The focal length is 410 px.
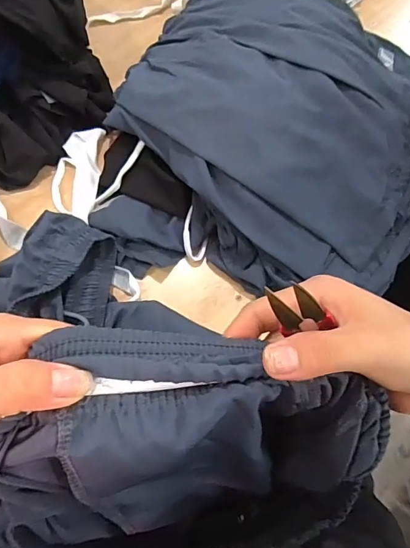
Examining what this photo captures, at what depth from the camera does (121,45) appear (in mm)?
651

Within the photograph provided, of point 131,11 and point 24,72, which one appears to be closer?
point 24,72

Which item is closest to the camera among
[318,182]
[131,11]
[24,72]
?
[318,182]

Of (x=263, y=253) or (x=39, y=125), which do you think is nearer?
(x=263, y=253)

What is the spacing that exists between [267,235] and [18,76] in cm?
39.9

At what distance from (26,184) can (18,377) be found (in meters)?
0.461

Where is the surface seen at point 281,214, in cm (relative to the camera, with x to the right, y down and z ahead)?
(9.1, -7.2, 48.5)

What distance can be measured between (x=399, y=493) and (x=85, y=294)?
100.3cm

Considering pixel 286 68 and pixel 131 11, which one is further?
pixel 131 11

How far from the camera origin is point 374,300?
216 millimetres

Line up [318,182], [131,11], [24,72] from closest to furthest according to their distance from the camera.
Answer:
[318,182] < [24,72] < [131,11]

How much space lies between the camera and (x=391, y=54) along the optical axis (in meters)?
0.660

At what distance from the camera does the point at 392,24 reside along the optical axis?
2.398 feet

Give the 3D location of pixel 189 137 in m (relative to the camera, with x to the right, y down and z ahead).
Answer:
(-0.019, -0.165, 0.478)

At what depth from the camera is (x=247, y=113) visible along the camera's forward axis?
1.556 ft

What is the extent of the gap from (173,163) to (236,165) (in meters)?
0.078

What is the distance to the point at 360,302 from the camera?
0.693 ft

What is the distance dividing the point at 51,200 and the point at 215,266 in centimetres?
24.4

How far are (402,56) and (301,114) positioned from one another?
1.081 feet

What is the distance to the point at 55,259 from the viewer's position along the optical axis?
46.6 centimetres

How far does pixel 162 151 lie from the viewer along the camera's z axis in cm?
49.7

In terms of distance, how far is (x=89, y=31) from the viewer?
2.182ft

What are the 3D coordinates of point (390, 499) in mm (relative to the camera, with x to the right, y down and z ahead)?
(464, 562, 1071)
